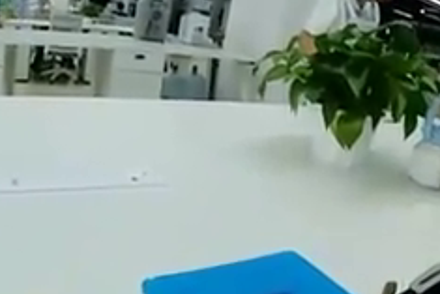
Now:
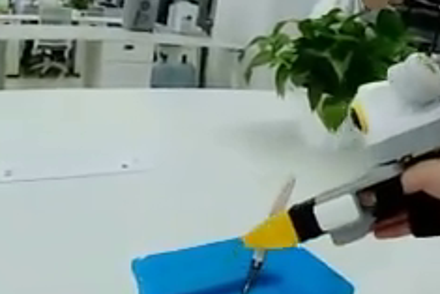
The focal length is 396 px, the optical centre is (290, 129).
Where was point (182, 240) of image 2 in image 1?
[193, 259]
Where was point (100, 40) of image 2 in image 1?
[111, 48]
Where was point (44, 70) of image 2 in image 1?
[53, 76]
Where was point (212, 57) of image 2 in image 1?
[223, 68]
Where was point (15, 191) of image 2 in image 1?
[22, 202]
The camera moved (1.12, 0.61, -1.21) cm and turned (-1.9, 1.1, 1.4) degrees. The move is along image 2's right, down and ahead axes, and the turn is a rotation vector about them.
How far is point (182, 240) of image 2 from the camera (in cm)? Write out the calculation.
Same point in image 1: (193, 259)
Lens distortion: too large to triangulate
Depth by eye: about 45.2 cm
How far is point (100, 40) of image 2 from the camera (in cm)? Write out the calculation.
Same point in image 1: (111, 48)
Lens distortion: too large to triangulate
Depth by eye: about 246.3 cm
